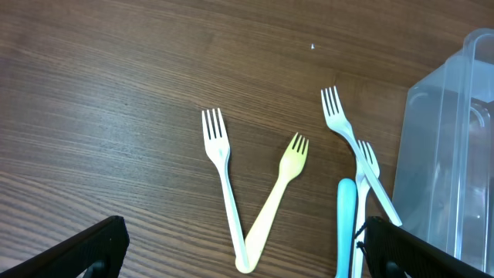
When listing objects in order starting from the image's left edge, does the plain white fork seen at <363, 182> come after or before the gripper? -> after
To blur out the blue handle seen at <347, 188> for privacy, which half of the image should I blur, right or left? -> right
